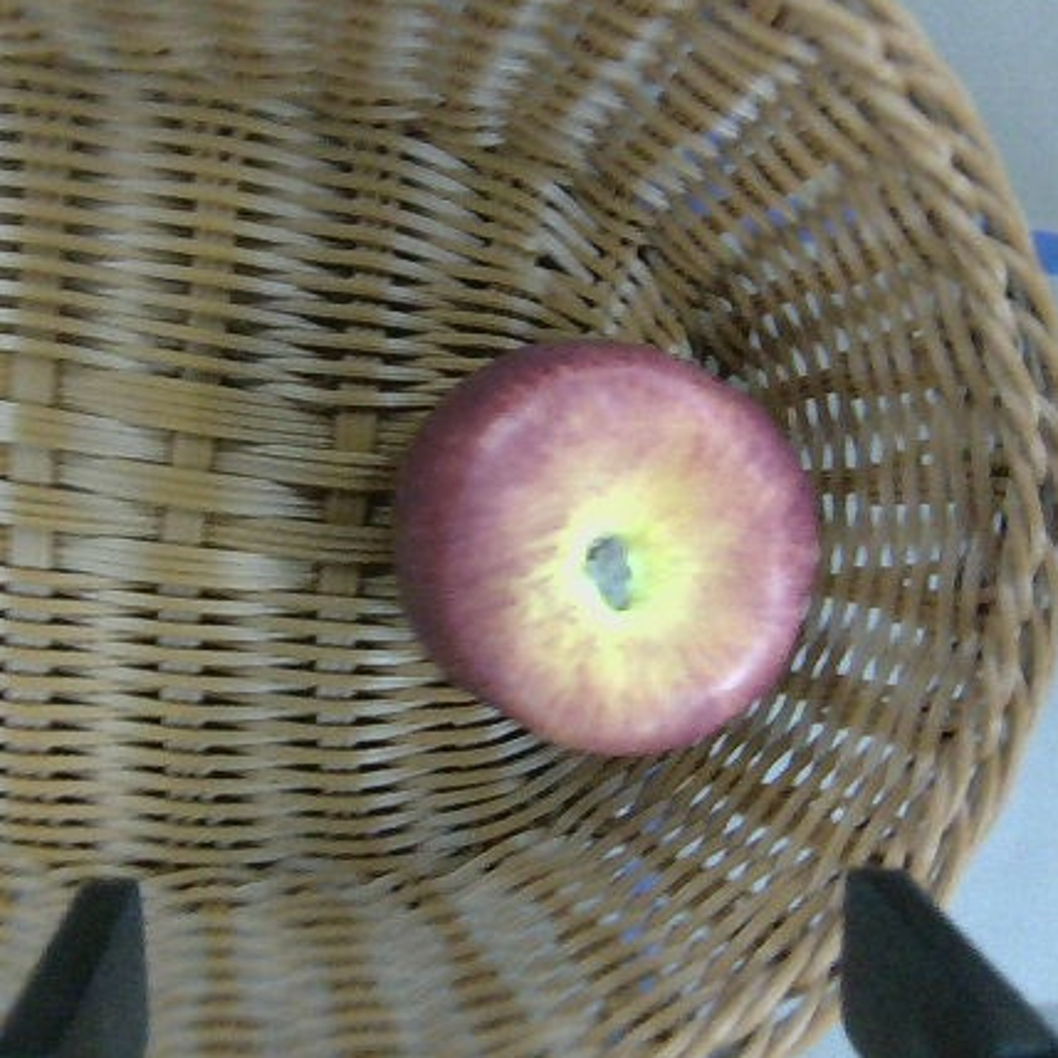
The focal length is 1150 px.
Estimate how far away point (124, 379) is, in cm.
24.5
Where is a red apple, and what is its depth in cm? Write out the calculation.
Position in the image: (606, 512)
Opposite edges: (413, 448), (795, 639)
Apparent size = sqrt((795 - 413)**2 + (639 - 448)**2) = 427 px
Physical size ~ 7.8 cm
Depth = focal length * physical size / apparent size = 1150 * 7.8 / 427 = 21.0 cm
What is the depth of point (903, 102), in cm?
20.5
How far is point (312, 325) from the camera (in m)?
0.250
